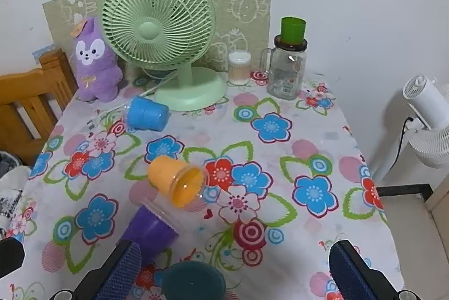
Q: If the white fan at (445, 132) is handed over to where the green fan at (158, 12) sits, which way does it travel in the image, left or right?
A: Left
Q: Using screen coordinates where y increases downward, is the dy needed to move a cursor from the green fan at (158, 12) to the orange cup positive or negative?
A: Positive
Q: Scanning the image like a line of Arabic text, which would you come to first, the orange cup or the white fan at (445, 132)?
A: The white fan
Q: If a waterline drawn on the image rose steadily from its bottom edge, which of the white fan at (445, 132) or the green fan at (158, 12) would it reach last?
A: The green fan
